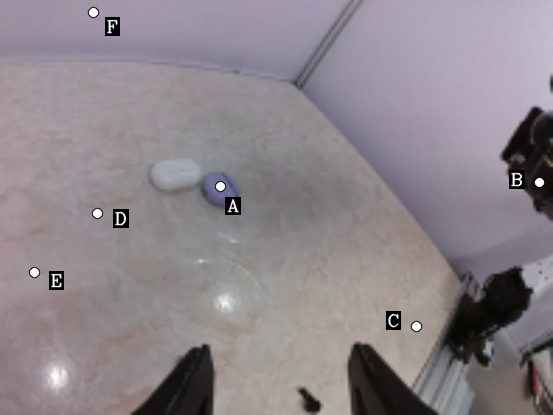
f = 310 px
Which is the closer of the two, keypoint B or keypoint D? keypoint B
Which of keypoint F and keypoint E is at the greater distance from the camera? keypoint F
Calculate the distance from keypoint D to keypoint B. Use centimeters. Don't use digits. thirty-eight centimetres
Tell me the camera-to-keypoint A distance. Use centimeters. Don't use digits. thirty-seven centimetres
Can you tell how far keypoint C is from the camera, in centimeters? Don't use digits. forty-two centimetres
